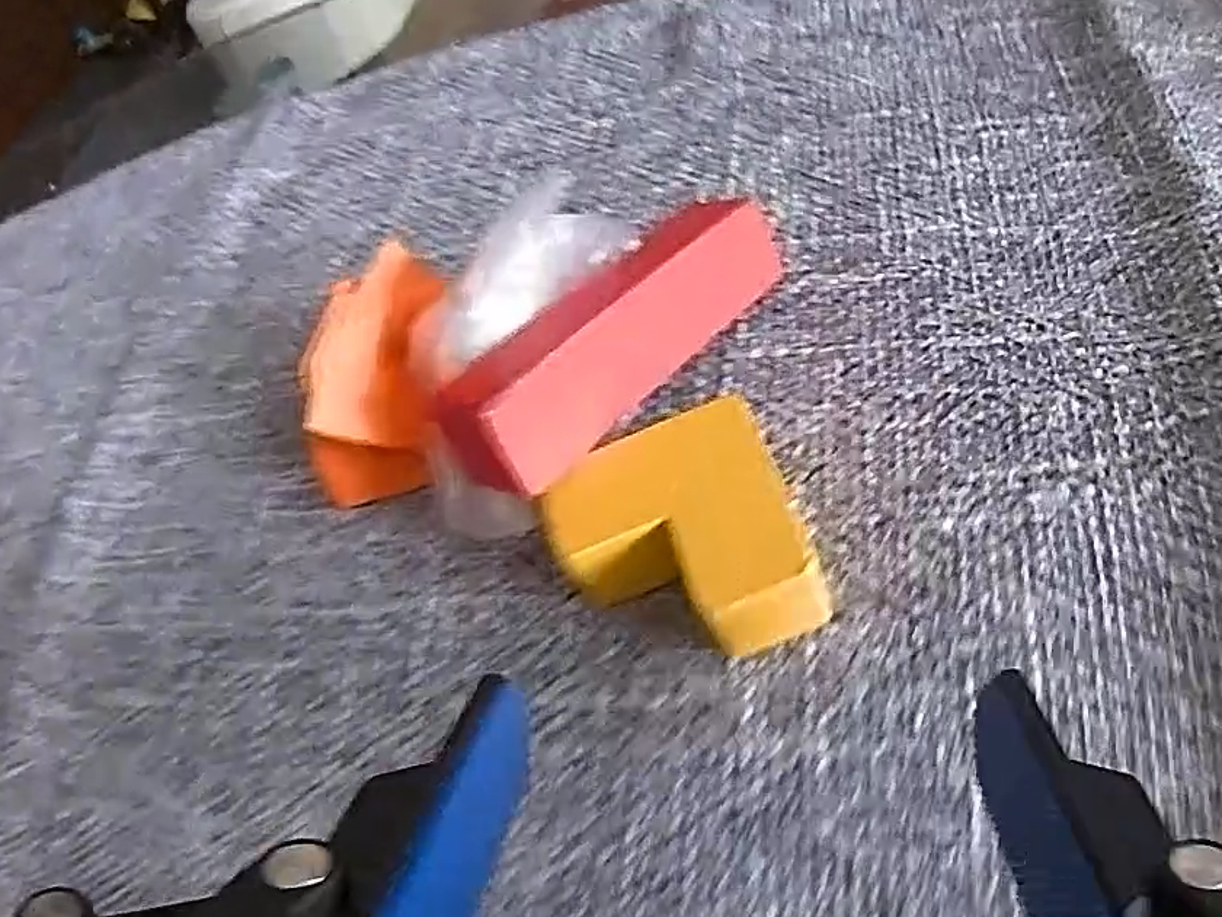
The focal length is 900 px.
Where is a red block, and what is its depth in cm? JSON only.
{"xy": [554, 384], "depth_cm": 15.2}
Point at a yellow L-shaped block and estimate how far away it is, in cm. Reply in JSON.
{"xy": [684, 495], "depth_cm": 15.1}
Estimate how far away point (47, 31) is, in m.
1.594
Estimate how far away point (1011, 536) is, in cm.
15.7
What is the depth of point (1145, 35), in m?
0.222
